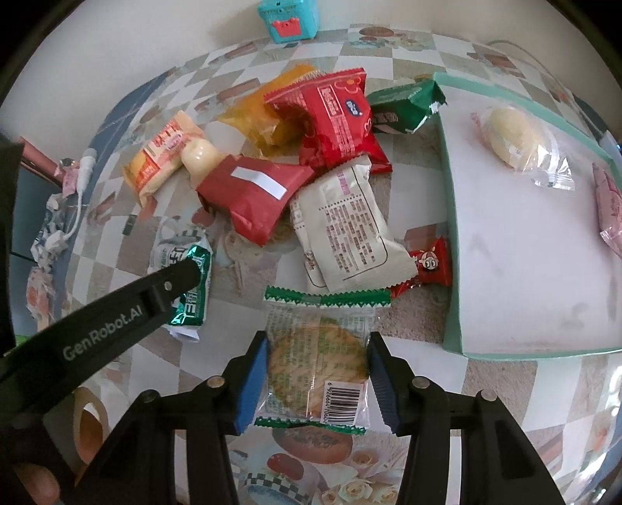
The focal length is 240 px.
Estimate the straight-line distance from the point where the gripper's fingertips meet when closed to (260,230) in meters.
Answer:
0.073

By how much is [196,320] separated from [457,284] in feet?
0.524

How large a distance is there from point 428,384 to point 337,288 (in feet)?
0.239

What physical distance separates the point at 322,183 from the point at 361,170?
0.026 metres

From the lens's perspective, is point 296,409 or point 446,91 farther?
point 446,91

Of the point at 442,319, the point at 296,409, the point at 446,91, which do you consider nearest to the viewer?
the point at 296,409

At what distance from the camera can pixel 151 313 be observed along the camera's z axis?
0.226 feet

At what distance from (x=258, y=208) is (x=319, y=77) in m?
0.107

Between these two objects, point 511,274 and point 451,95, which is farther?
point 451,95

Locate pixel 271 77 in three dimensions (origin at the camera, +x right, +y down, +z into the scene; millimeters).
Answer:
(-53, -237, 213)

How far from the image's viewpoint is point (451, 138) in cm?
15.0

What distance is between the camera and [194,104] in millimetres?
234

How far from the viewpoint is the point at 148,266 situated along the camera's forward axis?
18.3 centimetres

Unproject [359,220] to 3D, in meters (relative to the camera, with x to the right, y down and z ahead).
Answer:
(0.025, -0.030, 0.130)

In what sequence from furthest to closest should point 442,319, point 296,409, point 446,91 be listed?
point 446,91
point 442,319
point 296,409

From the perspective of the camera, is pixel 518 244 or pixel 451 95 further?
pixel 451 95

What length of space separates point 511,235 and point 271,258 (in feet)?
0.566

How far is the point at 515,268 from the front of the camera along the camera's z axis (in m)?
0.121

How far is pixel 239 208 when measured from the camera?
0.435 feet

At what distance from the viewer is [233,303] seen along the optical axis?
0.158 metres

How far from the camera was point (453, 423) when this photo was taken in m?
0.060

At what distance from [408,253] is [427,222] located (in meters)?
0.039

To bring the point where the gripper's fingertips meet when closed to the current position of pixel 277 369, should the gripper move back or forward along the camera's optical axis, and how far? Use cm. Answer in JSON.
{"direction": "back", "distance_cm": 1.8}

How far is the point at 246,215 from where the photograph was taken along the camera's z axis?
0.444 feet

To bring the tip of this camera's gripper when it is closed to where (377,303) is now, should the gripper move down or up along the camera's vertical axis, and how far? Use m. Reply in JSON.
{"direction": "up", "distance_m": 0.021}

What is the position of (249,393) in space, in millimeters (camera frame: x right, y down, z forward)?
(-25, 45, 79)

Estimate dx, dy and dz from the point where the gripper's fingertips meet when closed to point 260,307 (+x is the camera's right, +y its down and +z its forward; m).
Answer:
(-0.037, -0.014, 0.024)
